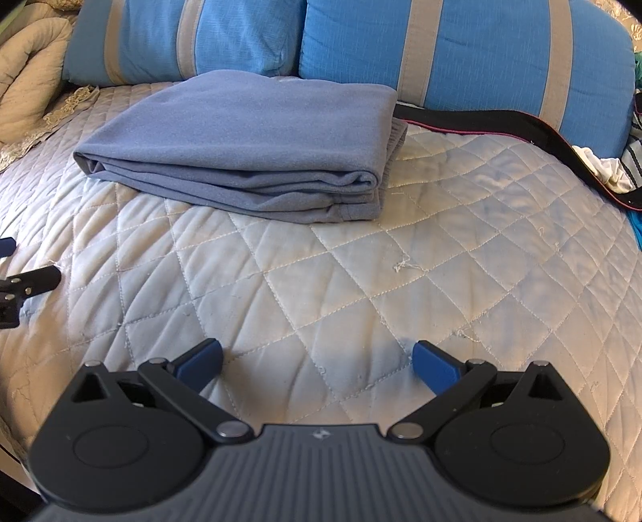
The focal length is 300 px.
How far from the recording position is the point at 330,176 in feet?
0.595

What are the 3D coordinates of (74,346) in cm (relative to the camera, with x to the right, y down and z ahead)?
(-14.8, 4.5, 13.0)

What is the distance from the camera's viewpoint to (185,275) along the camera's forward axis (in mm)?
171

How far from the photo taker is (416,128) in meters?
0.326

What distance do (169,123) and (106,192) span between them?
8.6 centimetres

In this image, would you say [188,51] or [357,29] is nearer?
[357,29]

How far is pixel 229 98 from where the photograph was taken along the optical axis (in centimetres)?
24.7

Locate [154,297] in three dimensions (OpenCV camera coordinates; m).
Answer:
(-0.099, 0.015, 0.159)

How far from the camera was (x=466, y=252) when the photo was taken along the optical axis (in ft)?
0.649

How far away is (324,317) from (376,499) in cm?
12.4

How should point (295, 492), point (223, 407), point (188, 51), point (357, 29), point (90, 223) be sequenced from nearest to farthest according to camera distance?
point (295, 492), point (223, 407), point (90, 223), point (357, 29), point (188, 51)

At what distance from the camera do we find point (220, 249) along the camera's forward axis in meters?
0.187

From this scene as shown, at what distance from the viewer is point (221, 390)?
0.131m

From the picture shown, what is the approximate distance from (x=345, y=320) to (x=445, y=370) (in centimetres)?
6.9

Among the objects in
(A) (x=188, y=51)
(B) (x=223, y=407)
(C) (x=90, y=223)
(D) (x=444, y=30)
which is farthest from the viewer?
(A) (x=188, y=51)

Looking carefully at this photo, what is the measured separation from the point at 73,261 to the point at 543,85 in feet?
1.904

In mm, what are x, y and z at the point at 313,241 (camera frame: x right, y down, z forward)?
(-3, -20, 196)

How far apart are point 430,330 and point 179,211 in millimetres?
194

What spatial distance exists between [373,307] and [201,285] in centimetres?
10.1

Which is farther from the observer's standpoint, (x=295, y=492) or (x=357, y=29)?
(x=357, y=29)

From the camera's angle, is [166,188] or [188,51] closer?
[166,188]

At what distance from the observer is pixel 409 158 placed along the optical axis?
0.283 meters

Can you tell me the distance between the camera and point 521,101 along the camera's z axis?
300 millimetres
